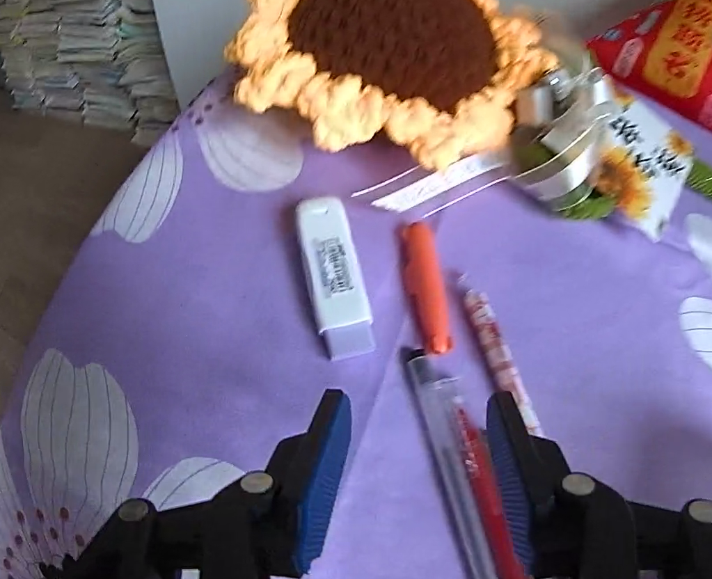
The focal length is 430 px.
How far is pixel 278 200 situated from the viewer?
0.222m

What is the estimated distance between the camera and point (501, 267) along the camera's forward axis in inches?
8.03

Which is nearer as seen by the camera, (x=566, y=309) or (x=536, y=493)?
(x=536, y=493)

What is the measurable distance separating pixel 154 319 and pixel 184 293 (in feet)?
0.065

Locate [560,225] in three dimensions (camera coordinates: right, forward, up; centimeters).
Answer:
(11.3, 21.6, 3.6)

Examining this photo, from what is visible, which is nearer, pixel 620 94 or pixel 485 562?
pixel 485 562

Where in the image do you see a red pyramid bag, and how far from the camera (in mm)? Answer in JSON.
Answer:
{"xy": [682, 50], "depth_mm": 277}

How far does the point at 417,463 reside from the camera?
16.2 cm

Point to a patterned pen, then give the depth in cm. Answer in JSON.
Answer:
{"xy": [497, 335], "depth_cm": 18.0}

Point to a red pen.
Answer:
[494,509]

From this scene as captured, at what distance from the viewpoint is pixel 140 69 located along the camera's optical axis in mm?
751

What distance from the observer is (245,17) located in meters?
0.507

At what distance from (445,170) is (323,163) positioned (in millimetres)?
70

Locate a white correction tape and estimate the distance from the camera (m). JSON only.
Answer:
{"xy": [334, 276], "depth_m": 0.183}

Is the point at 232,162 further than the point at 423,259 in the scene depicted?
Yes

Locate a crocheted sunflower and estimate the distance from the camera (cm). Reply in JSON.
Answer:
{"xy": [383, 43], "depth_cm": 19.1}

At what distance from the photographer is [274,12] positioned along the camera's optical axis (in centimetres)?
22.4

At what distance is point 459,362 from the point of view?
0.596 feet

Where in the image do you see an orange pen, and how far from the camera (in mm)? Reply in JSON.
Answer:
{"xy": [428, 287], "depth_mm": 189}

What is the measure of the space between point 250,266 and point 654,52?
418 millimetres

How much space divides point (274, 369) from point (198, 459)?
52mm

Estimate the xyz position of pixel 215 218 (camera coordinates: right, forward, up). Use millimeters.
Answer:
(-75, 216, 37)

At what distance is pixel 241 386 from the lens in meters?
0.176
